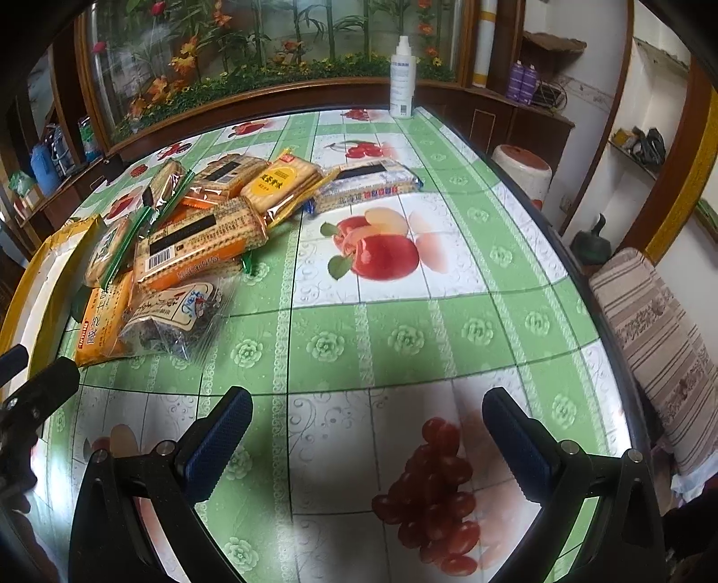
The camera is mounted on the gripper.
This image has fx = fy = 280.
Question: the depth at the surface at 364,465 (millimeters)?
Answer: 122

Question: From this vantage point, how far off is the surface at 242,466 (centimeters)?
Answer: 11.8

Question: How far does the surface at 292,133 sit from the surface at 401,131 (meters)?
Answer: 0.174

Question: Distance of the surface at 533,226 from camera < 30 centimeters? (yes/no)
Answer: yes

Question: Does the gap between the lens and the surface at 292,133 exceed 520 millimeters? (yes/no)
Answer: no

